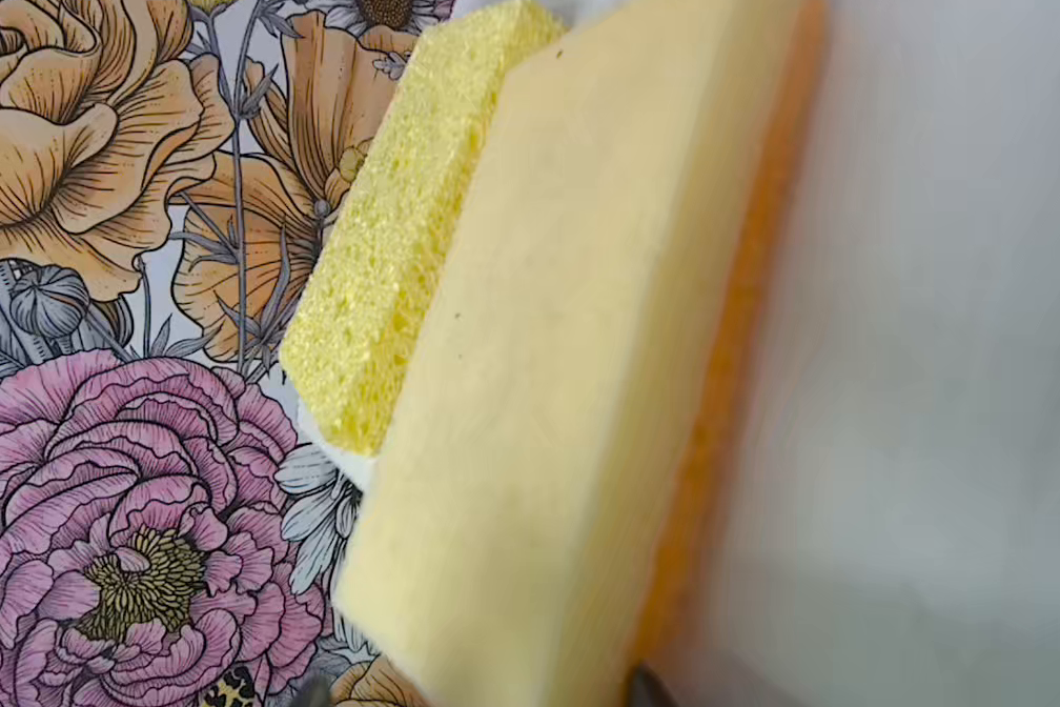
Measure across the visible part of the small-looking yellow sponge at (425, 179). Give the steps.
Physical span ≈ 12.0 cm
Endpoints: (317, 424), (504, 2)
Span in pixels = √((504 - 317)² + (424 - 2)²) = 462 px
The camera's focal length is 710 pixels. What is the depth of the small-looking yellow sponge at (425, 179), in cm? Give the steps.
Distance from the camera = focal length · physical span / span in pixels = 710 · 12.0 / 462 = 18.4 cm
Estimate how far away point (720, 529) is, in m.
0.097
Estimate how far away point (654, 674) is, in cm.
8.8
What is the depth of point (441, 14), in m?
0.631
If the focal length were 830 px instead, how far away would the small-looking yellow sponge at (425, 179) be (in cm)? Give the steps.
Distance from the camera = focal length · physical span / span in pixels = 830 · 12.0 / 462 = 21.6 cm
